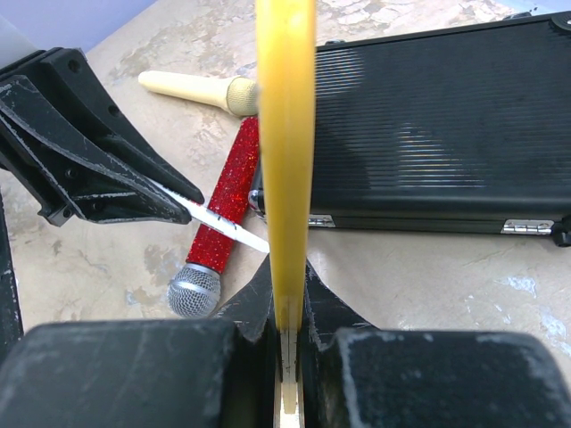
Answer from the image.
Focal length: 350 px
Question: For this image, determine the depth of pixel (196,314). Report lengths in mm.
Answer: 326 mm

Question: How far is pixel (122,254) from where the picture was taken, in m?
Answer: 0.426 m

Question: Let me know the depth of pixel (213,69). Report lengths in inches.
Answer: 21.0 in

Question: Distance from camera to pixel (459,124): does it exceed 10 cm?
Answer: Yes

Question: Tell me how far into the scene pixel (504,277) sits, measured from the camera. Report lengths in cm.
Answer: 28.8 cm

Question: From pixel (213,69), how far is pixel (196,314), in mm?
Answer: 379 mm

